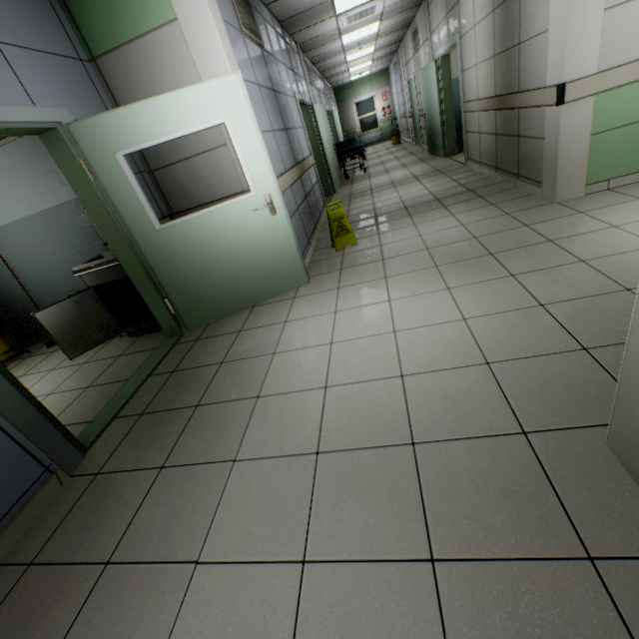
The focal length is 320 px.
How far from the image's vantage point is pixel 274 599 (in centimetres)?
121

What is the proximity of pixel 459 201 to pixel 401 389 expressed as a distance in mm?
3897

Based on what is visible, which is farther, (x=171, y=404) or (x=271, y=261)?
(x=271, y=261)

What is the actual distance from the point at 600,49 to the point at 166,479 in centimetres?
501

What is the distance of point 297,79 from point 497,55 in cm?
387

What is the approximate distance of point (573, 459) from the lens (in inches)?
51.8

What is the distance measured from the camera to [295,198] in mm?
4430

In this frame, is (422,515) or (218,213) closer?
(422,515)

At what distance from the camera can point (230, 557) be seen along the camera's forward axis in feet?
4.55

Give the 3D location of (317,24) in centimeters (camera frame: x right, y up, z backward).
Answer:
(-5, 600, -649)

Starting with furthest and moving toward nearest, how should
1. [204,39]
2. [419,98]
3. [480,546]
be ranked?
[419,98] > [204,39] > [480,546]

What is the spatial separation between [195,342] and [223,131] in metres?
2.13

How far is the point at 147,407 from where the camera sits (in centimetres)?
255

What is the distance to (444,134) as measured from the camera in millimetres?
7773

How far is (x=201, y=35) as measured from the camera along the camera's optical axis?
9.15 ft

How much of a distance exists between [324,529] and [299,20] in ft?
26.0

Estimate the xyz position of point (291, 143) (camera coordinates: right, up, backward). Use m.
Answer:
(-0.43, 2.68, -4.86)

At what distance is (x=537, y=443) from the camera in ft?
4.63

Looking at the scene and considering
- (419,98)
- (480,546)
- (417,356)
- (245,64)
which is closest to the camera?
(480,546)

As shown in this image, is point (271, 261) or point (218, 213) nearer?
point (218, 213)

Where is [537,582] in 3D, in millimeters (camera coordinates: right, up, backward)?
(708, -854, -1037)

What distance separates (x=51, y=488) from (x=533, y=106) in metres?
5.60

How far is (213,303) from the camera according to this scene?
136 inches
